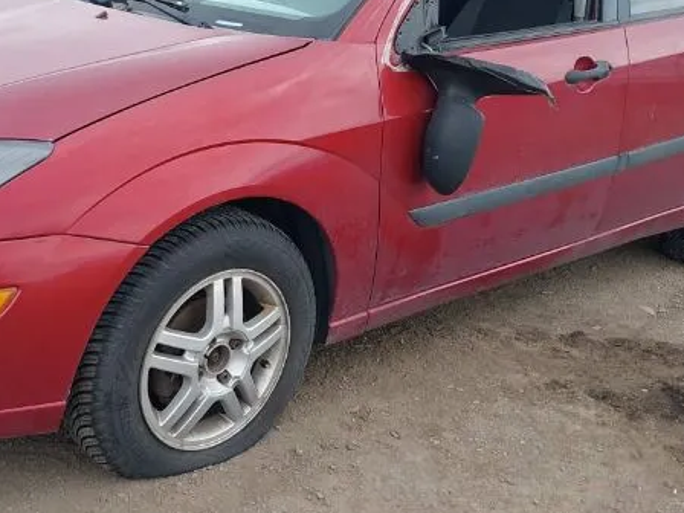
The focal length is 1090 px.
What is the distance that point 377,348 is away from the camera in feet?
12.2

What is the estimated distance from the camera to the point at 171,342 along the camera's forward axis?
2.64 meters

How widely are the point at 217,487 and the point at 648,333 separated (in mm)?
1988

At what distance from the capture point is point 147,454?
2718 mm

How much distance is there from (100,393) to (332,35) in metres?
1.14

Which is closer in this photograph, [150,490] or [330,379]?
[150,490]

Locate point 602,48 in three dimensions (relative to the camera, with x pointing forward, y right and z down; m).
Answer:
(3.64, 0.86, -0.69)

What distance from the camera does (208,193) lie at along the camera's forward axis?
8.36 ft

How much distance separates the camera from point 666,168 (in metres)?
4.13

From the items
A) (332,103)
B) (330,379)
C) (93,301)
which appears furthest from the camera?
(330,379)

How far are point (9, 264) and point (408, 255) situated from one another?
128 cm

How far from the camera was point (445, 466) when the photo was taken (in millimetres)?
3062

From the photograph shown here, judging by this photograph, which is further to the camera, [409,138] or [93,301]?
[409,138]

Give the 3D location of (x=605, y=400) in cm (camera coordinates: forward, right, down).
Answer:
(356, 83, 45)

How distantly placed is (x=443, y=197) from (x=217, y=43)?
32.3 inches

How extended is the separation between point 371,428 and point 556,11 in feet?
4.92

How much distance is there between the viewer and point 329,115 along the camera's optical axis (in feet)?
9.29

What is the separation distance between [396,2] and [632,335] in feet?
5.71

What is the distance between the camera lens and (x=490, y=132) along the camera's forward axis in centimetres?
327

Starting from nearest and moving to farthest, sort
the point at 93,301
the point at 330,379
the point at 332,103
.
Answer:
the point at 93,301, the point at 332,103, the point at 330,379

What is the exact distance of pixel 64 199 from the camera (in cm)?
233

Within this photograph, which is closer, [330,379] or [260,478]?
[260,478]

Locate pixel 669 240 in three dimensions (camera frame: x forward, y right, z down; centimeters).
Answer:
(482, 140, -7)
